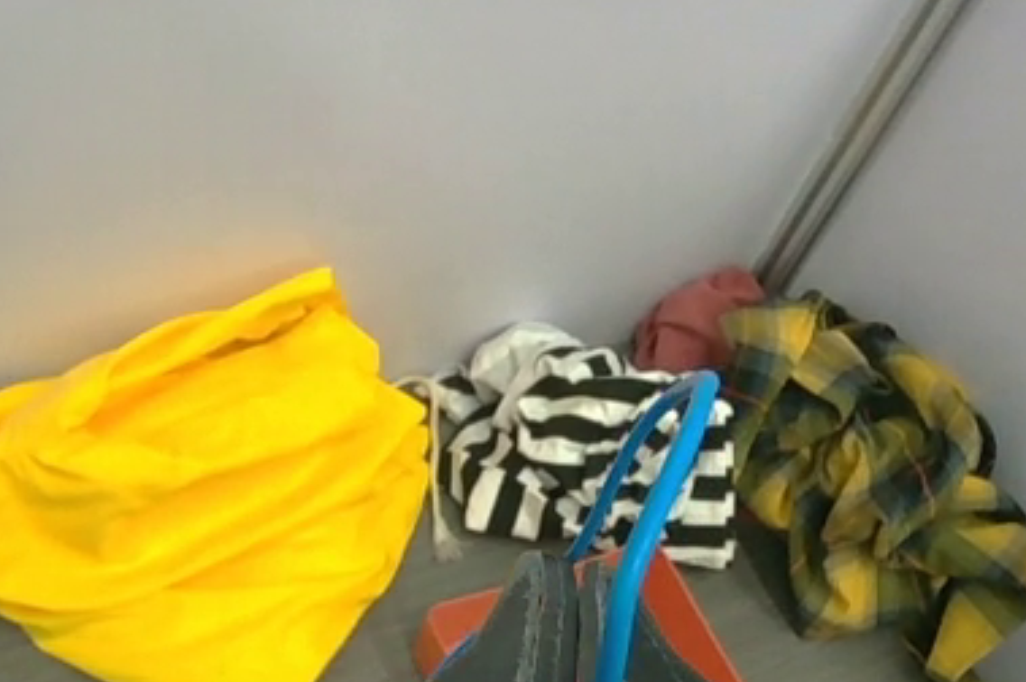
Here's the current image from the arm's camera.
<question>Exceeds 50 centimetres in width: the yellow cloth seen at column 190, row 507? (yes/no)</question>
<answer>no</answer>
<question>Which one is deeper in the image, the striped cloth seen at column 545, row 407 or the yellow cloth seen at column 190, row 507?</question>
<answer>the striped cloth</answer>
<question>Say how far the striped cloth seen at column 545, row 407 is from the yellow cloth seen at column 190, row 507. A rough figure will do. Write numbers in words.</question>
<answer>twenty-six centimetres</answer>
